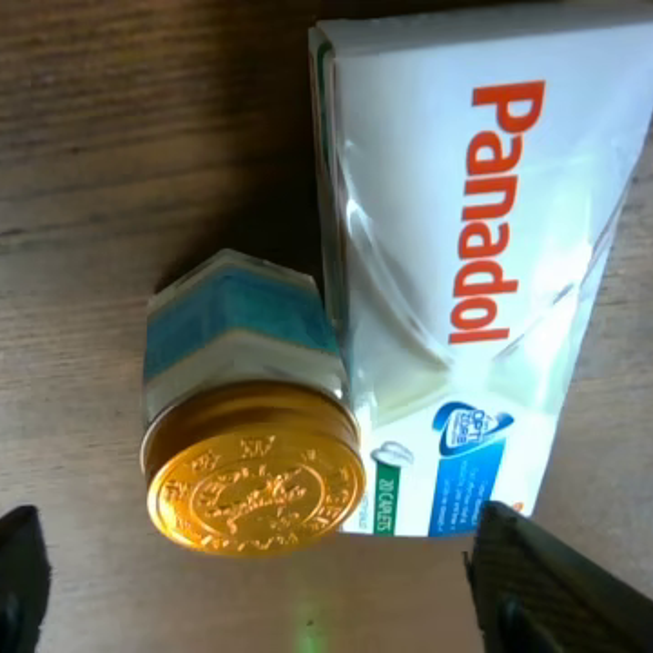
Input: Where along the depth axis is the gold-lidded jar at pixel (253, 468), counting from the camera? No need to be exact.
Output: 97 mm
Input: Give me the width of the gold-lidded jar at pixel (253, 468), please. No need to be exact.
Output: 35 mm
